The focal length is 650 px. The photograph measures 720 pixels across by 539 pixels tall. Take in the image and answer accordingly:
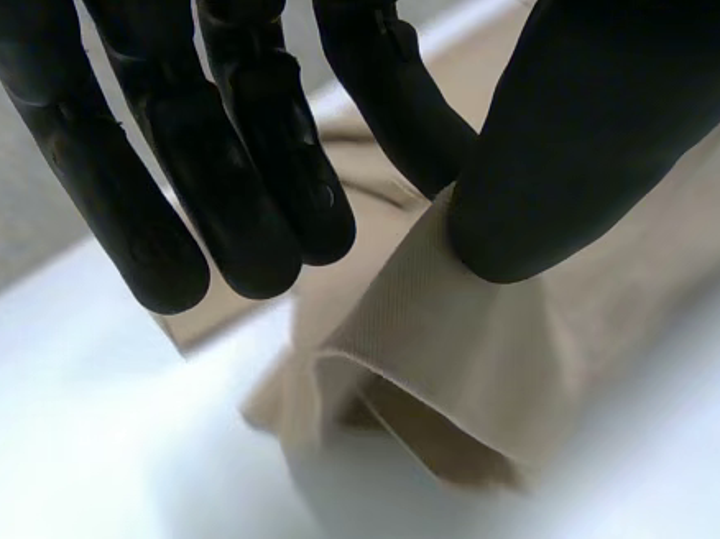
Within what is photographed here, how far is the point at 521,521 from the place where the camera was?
216 mm

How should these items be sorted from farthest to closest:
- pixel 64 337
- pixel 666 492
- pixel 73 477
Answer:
pixel 64 337, pixel 73 477, pixel 666 492

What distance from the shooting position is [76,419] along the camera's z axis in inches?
14.42

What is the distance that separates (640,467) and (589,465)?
0.016 m

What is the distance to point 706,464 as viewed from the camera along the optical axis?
21.2 cm

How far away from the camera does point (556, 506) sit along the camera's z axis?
0.216m

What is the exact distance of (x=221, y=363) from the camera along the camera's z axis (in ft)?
1.163

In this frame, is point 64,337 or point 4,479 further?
point 64,337

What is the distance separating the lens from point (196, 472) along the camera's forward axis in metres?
0.289

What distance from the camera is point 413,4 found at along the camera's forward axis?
774 millimetres

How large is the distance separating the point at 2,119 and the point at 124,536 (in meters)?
0.460

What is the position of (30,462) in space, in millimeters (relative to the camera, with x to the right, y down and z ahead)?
(-185, 108, 348)

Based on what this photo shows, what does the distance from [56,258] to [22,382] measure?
0.765 ft

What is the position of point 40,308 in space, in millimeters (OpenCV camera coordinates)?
(-275, 33, 541)

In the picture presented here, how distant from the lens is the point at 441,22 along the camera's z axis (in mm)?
795

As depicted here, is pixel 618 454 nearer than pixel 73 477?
Yes

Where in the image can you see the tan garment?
(462, 350)

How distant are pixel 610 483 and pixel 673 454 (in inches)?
0.93
